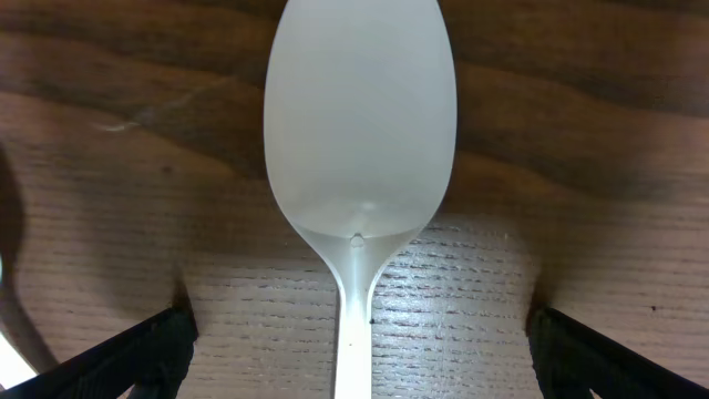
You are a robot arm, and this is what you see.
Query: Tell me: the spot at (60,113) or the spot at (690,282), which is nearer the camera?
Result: the spot at (60,113)
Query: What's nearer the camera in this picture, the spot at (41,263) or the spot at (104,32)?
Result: the spot at (104,32)
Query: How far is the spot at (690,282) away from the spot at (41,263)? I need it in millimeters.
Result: 163 mm
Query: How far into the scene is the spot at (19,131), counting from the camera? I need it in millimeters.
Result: 73 mm
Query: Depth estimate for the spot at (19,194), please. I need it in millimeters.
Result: 79 mm
